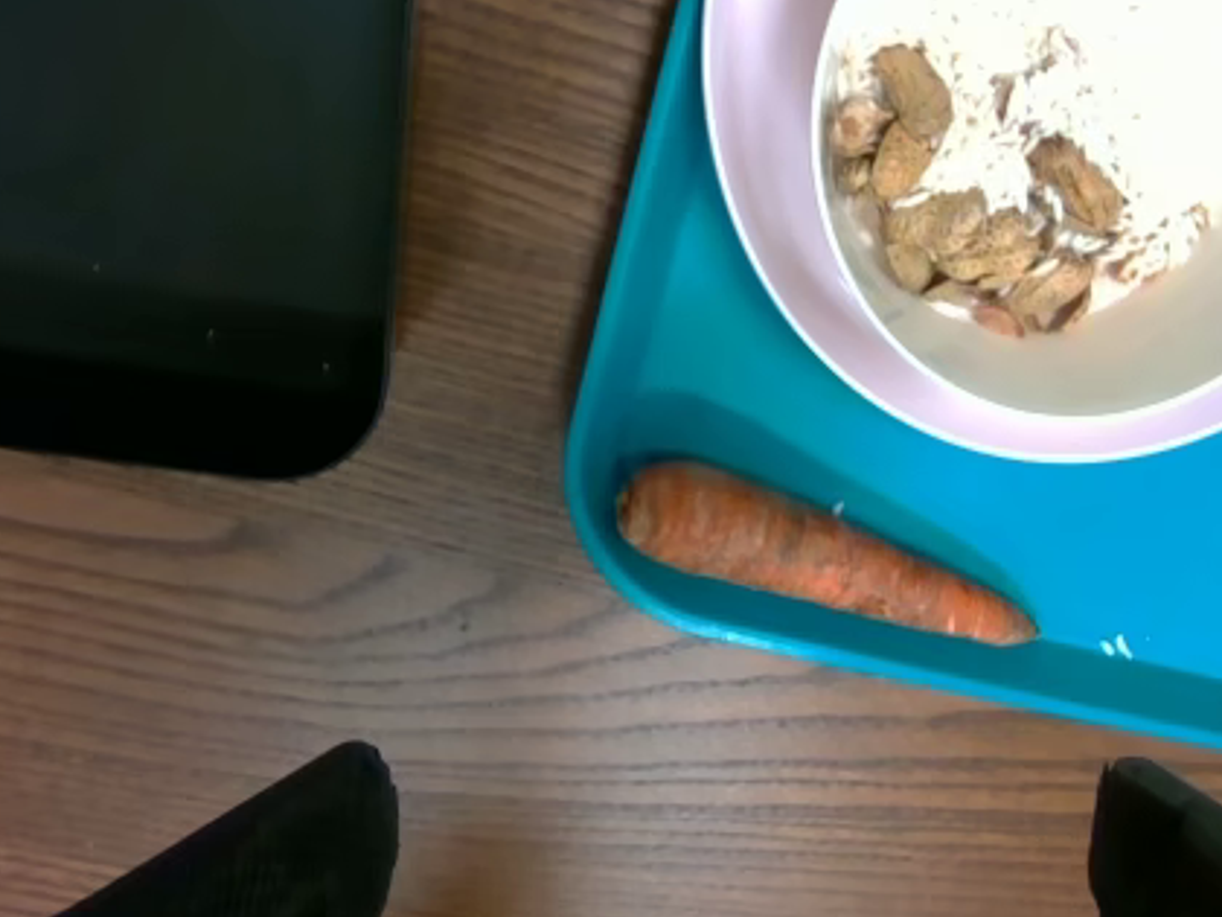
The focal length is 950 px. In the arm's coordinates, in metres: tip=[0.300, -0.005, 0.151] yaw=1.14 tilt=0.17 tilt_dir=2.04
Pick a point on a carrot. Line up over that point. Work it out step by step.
Carrot: at (708, 525)
Going straight down, the gripper lands at: (678, 398)
Error right in the image ≈ 0.006 m
Error up in the image ≈ -0.025 m
Image right, in the arm's axes = (cos(yaw), sin(yaw)) = (cos(1.14), sin(1.14)) = (0.418, 0.909)
Image up, in the arm's axes = (-sin(yaw), cos(yaw)) = (-0.909, 0.418)
Move = error right × image right + error up × image up = 0.006 × (0.418, 0.909) + (-0.025) × (-0.909, 0.418) = (0.025, -0.005) m
Goal = tip + move = (0.300, -0.005) + (0.025, -0.005) = (0.325, -0.010) m
Length of the move = √(0.025² + (-0.005)²) = 0.025 m
Already lined up (within 0.02 m)? 0.025 ≥ 0.02, so no
